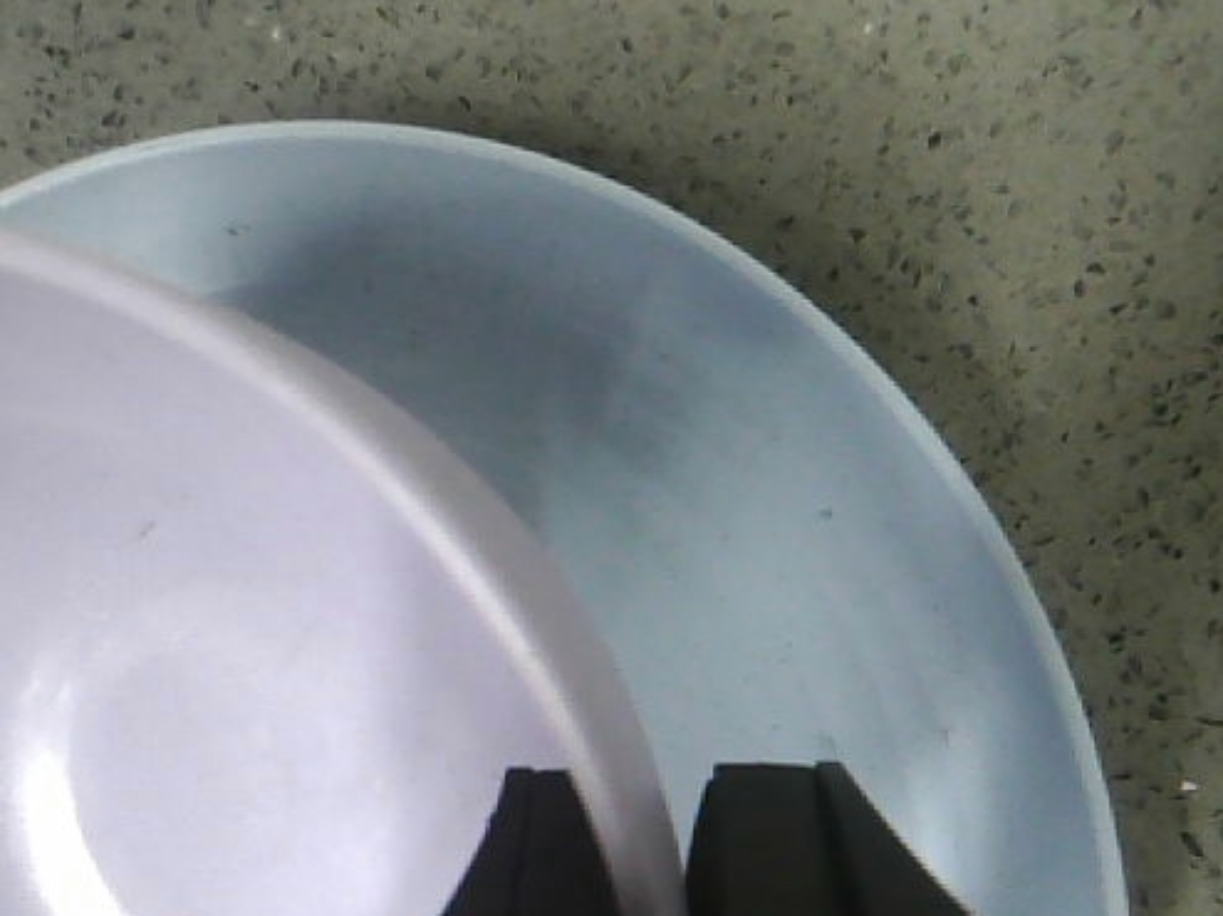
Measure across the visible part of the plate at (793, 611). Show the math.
Physical span ≈ 15.6 cm
Endpoints: (242, 126), (1126, 905)
Span in pixels = √((1126 − 242)² + (905 − 126)²) = 1178 px
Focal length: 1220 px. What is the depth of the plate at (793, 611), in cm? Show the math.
Depth = focal length × physical span / span in pixels = 1220 × 15.6 / 1178 = 16.2 cm
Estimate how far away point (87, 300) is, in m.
0.113
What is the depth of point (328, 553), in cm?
14.8
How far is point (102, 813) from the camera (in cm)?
16.9
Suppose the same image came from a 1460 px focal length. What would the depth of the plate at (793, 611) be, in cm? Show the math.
Depth = focal length × physical span / span in pixels = 1460 × 15.6 / 1178 = 19.3 cm
